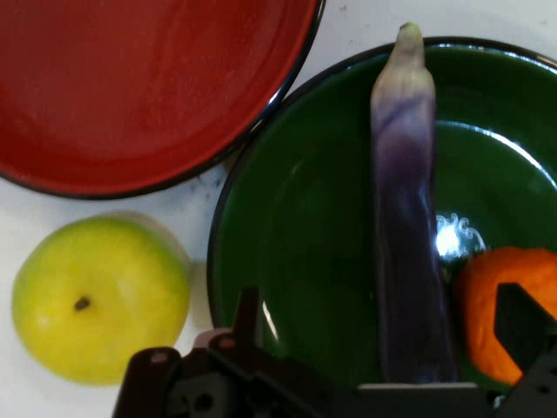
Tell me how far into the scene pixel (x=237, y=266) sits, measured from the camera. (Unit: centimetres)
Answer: 28.0cm
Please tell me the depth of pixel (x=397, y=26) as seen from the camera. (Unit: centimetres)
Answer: 28.5cm
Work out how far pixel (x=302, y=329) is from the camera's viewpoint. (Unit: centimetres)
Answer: 29.0cm
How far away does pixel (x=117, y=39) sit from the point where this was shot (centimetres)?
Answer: 30.4cm
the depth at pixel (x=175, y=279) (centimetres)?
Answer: 26.1cm
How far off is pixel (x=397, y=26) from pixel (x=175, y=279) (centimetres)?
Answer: 17.8cm
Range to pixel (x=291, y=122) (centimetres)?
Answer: 27.1cm
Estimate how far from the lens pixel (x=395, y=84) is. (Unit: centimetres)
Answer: 24.4cm
